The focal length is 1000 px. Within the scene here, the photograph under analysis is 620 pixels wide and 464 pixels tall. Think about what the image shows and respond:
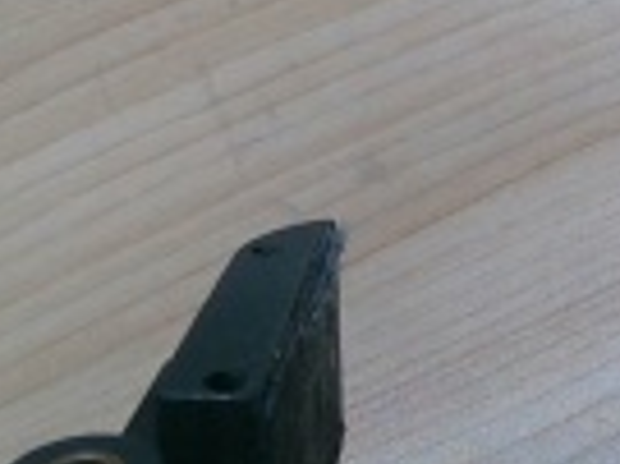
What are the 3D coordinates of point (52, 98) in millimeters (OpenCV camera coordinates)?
(-49, -26, 200)

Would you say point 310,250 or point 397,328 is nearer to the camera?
point 310,250

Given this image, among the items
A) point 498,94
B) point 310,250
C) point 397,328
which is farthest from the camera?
point 498,94

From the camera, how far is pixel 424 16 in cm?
19.4

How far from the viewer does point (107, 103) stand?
197 mm

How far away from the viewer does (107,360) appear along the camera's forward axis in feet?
0.543

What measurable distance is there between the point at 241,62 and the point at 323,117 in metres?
0.023

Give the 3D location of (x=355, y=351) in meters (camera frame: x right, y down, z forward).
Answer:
(0.008, 0.019, 0.157)

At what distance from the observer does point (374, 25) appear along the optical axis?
0.195 metres

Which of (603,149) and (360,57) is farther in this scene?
(360,57)

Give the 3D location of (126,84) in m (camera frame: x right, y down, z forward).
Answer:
(-0.035, -0.028, 0.199)

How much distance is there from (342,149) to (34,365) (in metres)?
0.063

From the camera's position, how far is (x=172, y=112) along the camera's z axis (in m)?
0.193

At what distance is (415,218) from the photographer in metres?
0.169

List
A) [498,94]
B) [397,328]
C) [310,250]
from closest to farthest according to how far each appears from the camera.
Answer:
[310,250] → [397,328] → [498,94]

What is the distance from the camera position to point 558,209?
0.538 feet

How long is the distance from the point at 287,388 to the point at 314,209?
0.095 metres

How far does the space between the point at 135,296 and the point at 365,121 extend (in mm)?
51

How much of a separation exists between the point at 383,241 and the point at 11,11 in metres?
0.101

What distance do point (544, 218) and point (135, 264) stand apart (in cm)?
7.0

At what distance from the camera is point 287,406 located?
0.265ft

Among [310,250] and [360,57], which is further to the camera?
[360,57]

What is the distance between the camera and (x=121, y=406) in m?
0.160
